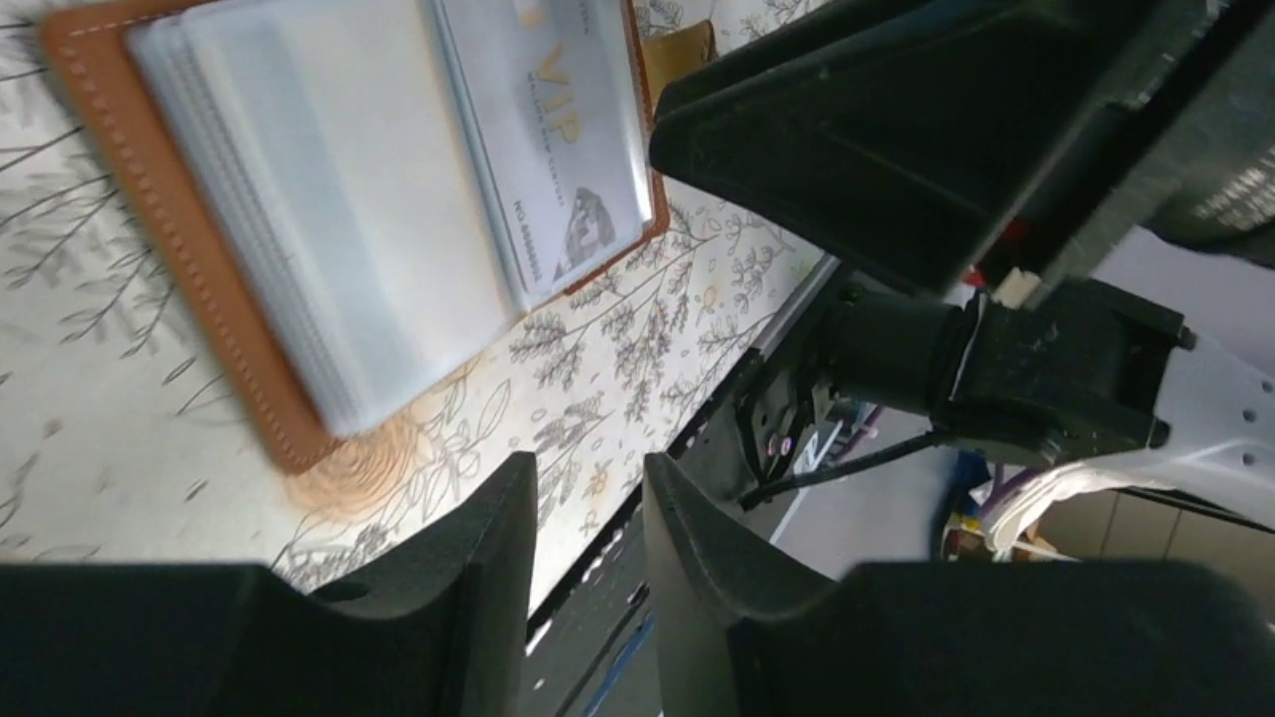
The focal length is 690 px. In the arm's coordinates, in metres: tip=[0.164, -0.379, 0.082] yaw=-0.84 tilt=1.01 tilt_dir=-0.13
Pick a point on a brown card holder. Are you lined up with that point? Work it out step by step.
Brown card holder: at (83, 32)
Spot straight below the gripper: (433, 403)
Gap right in the image ≈ -0.062 m
Gap up in the image ≈ 0.084 m
Image right, in the arm's axes = (cos(yaw), sin(yaw)) = (cos(-0.84), sin(-0.84)) = (0.667, -0.745)
Image up, in the arm's axes = (-sin(yaw), cos(yaw)) = (0.745, 0.667)
Move = gap right · image right + gap up · image up = -0.062 · (0.667, -0.745) + 0.084 · (0.745, 0.667) = (0.021, 0.102) m
Goal = tip + move = (0.164, -0.379) + (0.021, 0.102) = (0.185, -0.277) m
Distance to move = √(0.021² + 0.102²) = 0.104 m
Lined up (within 0.02 m)? 0.104 ≥ 0.02, so no
